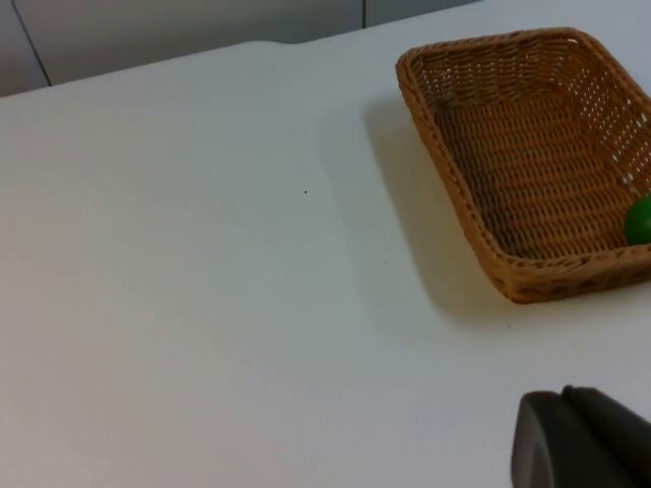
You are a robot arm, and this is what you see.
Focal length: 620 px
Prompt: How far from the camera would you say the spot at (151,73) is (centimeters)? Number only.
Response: 72.6

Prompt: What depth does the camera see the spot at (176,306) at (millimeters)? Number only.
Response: 499

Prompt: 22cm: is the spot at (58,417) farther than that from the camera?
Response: Yes

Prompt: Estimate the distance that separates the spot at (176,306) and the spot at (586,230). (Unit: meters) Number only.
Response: 0.342

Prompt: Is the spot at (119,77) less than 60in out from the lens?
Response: Yes

